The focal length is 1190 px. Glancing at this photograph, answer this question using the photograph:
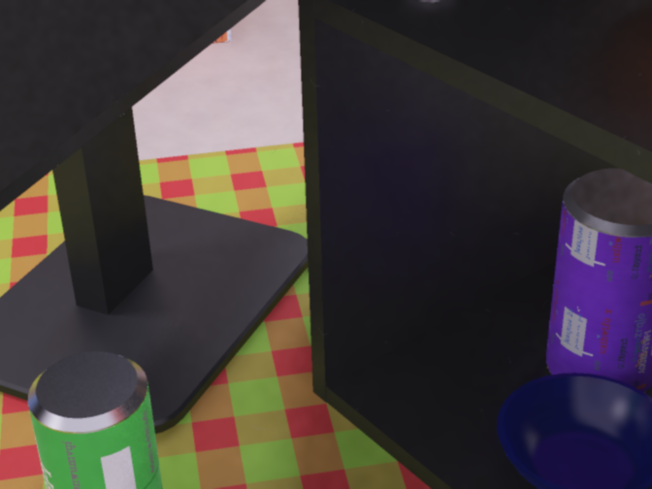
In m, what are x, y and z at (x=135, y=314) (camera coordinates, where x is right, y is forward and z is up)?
(-0.124, 0.770, -0.046)

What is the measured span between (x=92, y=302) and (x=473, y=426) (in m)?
0.263

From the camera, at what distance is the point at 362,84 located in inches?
24.11

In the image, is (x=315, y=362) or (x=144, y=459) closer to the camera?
(x=144, y=459)

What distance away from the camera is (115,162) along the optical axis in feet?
2.420

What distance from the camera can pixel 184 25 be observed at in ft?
2.482

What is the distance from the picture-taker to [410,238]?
694mm

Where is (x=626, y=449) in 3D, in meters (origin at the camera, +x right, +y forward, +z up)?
(0.163, 0.647, -0.112)

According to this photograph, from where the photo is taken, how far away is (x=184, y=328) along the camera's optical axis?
757 mm

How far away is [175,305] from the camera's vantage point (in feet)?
2.550

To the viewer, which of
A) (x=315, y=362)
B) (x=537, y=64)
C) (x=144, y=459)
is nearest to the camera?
(x=537, y=64)

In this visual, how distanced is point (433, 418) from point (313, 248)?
4.77 inches

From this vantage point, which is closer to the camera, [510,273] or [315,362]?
[315,362]

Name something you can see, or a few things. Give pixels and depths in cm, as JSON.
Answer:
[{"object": "bowl", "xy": [587, 434], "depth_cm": 66.0}, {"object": "can", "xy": [614, 277], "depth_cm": 63.4}, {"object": "monitor", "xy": [16, 121], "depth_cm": 62.3}]

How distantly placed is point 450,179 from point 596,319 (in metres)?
0.117

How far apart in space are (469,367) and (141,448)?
252mm

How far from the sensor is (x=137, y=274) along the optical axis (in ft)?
2.600

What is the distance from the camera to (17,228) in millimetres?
875
